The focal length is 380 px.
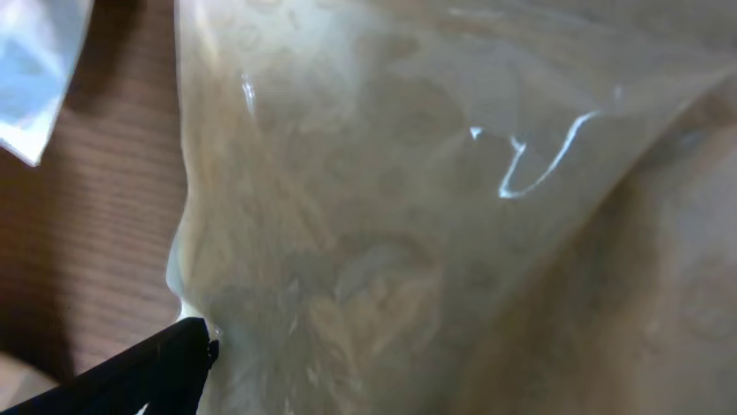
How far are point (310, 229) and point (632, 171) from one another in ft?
0.255

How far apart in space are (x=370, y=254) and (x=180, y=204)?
0.170 ft

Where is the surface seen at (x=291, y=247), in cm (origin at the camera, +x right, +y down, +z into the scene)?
(-2.0, 1.0, 9.5)

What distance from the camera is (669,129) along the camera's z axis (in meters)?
0.083

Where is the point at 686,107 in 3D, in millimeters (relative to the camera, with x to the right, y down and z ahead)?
(69, -22, 81)

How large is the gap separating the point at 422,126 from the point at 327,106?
23mm

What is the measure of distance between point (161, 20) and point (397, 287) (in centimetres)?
8.4

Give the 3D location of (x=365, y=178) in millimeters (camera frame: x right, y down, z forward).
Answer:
(-1, -7, 90)

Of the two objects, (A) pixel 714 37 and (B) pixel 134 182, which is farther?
(B) pixel 134 182

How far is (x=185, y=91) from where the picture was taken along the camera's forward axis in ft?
0.295

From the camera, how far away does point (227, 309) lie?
0.329 ft

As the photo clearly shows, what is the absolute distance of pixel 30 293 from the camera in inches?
4.38

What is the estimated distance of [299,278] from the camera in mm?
96

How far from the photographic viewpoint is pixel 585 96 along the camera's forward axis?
8.3 cm

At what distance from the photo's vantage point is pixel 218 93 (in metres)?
0.090

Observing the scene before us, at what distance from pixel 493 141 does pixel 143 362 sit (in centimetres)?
8.7

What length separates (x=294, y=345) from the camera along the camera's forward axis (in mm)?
98

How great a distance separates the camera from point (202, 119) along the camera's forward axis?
0.300 ft
